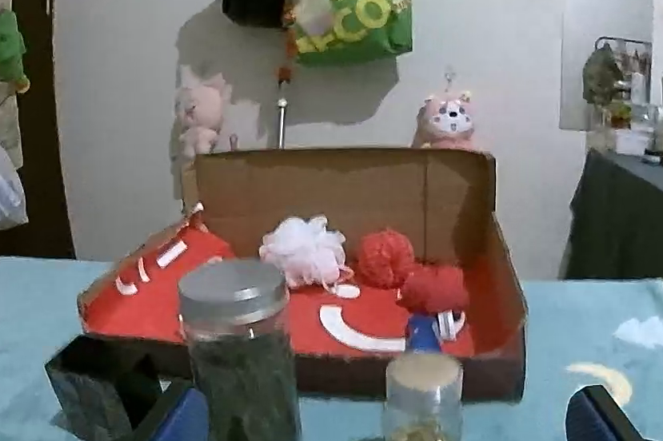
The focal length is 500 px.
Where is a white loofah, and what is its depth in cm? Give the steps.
Location: (305, 249)
Opposite edges: (279, 224), (337, 284)
Size in pixels = √((337 - 279)² + (284 - 224)²) = 83 px
True size ≈ 8.8 cm
Distance = focal length · true size / size in pixels = 500 · 8.8 / 83 = 53.0 cm
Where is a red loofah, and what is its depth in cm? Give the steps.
Location: (386, 257)
Opposite edges: (354, 253), (418, 264)
Size in pixels = √((418 - 354)² + (264 - 253)²) = 65 px
True size ≈ 7.0 cm
Distance = focal length · true size / size in pixels = 500 · 7.0 / 65 = 53.8 cm
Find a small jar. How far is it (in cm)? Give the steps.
Location: (422, 425)
Opposite edges: (382, 424), (461, 424)
Size in pixels = 461 - 382 = 79 px
True size ≈ 4.2 cm
Distance = focal length · true size / size in pixels = 500 · 4.2 / 79 = 26.6 cm
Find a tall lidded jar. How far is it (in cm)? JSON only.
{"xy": [245, 377], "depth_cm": 23.5}
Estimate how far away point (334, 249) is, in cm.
53.3
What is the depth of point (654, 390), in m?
0.338
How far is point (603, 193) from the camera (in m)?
1.223
